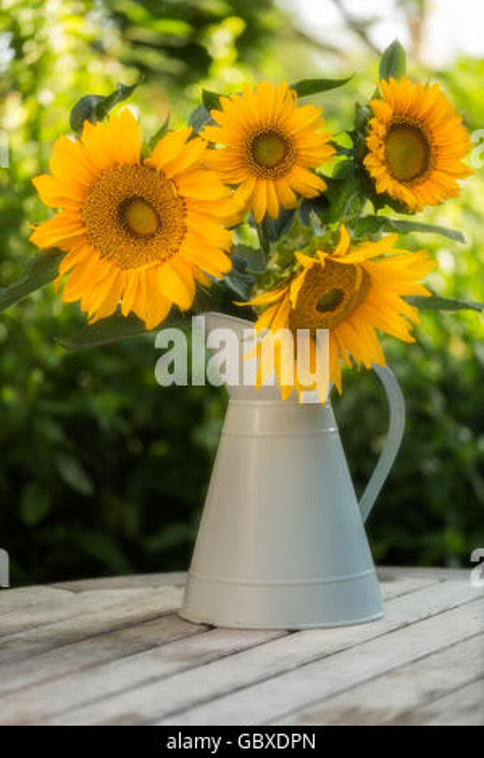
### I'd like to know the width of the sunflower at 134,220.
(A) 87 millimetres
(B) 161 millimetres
B

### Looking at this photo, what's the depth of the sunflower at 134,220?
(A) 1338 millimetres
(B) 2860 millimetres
A

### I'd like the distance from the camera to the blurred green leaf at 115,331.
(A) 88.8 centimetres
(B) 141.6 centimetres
B

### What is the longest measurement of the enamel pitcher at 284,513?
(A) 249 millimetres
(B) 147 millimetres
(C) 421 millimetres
A

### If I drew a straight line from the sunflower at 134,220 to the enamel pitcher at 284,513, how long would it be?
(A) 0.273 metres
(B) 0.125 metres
A

